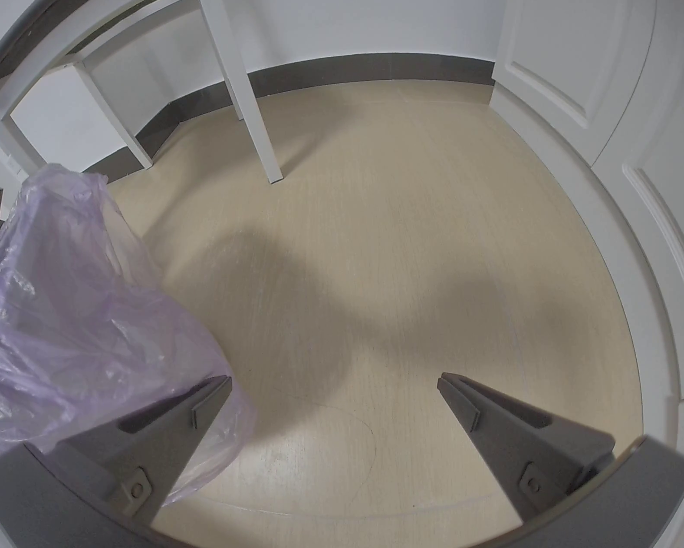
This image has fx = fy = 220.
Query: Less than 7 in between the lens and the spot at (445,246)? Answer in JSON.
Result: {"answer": false}
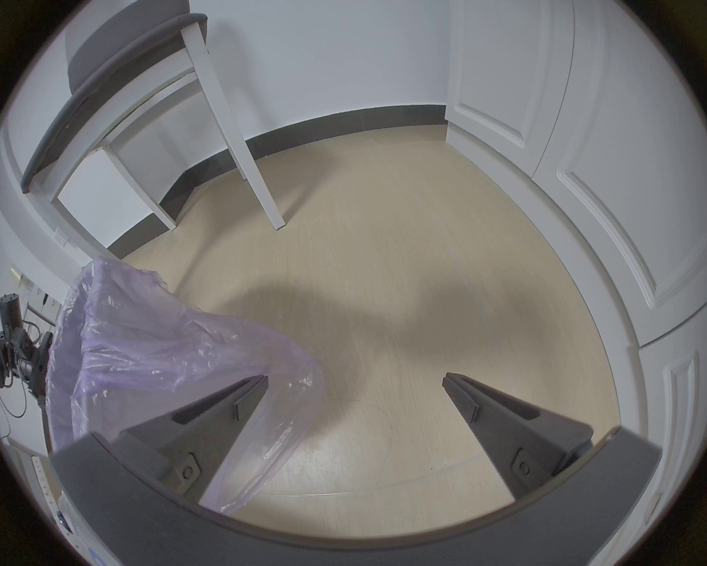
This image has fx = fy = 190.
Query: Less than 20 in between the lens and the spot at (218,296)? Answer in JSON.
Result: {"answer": true}
